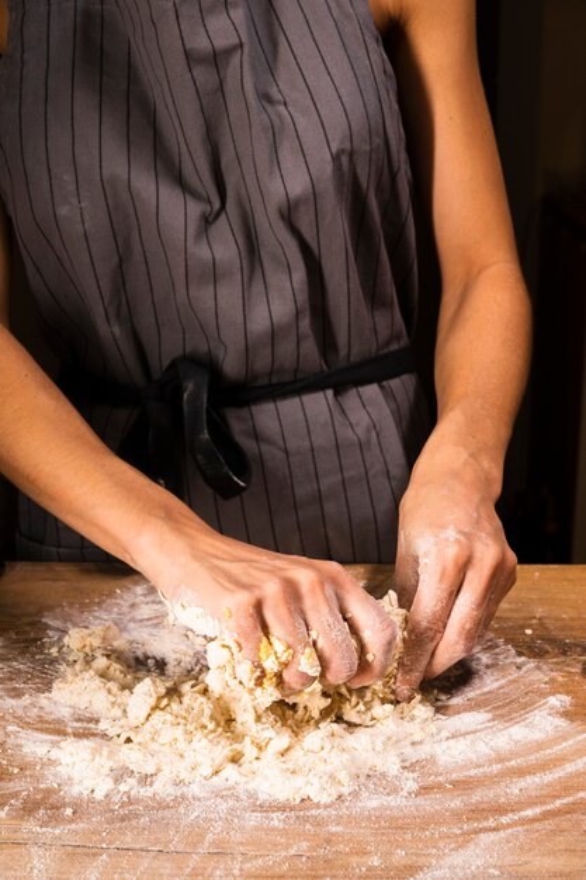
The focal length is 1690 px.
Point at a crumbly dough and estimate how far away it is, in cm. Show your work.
Position in the image: (229, 720)
Edge pixels: (52, 695), (429, 734)
Apparent span = sqrt((429 - 52)^2 + (734 - 695)^2) = 379 px
Physical span: about 25.0 cm
Distance from the camera = focal length * physical span / apparent span = 1690 * 25.0 / 379 = 111.5 cm
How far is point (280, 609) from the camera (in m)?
1.093
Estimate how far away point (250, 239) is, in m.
1.342
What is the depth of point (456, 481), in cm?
122.5
